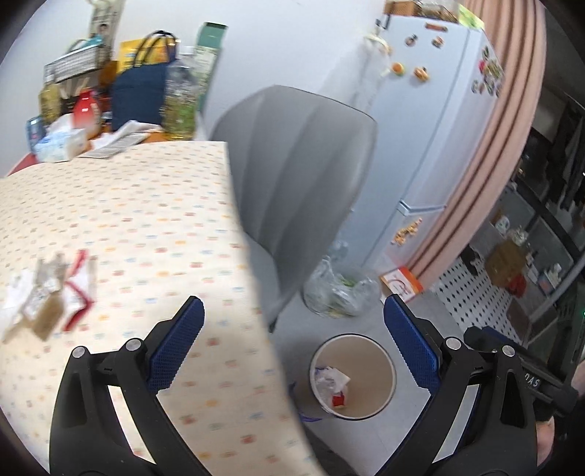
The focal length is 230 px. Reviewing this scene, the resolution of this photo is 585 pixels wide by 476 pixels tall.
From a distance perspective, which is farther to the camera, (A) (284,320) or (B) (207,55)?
(A) (284,320)

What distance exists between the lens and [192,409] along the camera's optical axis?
12.0cm

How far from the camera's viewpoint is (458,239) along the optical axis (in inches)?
39.61

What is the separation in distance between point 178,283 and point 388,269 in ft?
4.001

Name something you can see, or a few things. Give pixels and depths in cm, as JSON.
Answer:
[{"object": "fridge", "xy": [422, 109], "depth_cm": 66.9}, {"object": "bin", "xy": [385, 381], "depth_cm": 49.1}, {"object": "table", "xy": [146, 205], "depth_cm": 26.6}]

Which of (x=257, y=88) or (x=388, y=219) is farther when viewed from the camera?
(x=388, y=219)

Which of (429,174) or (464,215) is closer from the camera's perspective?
(429,174)

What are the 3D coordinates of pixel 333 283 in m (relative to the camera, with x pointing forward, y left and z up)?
(0.975, -0.179, -0.202)

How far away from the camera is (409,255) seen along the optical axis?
125.3 centimetres

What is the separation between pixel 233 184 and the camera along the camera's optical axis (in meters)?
0.656

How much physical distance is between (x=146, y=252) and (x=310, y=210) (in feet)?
1.221

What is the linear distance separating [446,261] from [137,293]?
1.408m

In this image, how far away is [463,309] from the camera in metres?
1.300

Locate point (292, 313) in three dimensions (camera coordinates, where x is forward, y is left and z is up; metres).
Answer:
(1.029, 0.001, -0.359)

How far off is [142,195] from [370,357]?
0.667m

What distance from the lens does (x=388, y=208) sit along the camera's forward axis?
0.932 metres

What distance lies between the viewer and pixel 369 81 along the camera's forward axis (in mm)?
820

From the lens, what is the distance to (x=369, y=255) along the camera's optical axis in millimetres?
1070
